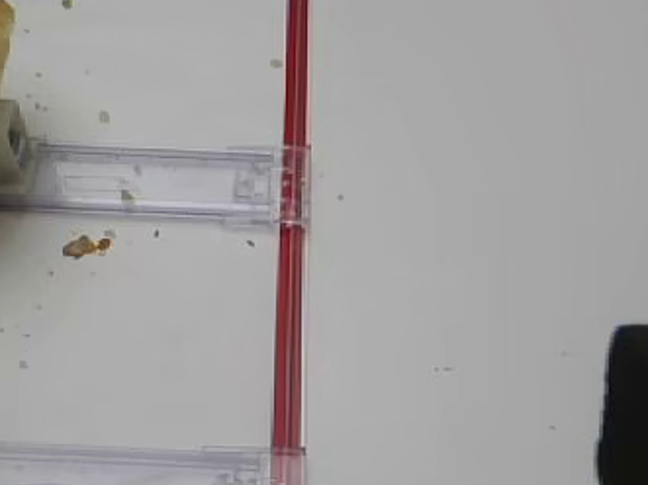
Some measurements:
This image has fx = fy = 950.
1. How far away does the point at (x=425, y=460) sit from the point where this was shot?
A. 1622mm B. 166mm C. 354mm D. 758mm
C
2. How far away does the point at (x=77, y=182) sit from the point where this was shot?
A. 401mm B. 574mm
A
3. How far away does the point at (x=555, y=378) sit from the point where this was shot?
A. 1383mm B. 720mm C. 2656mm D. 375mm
D
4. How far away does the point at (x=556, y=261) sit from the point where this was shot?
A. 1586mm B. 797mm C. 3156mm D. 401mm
D
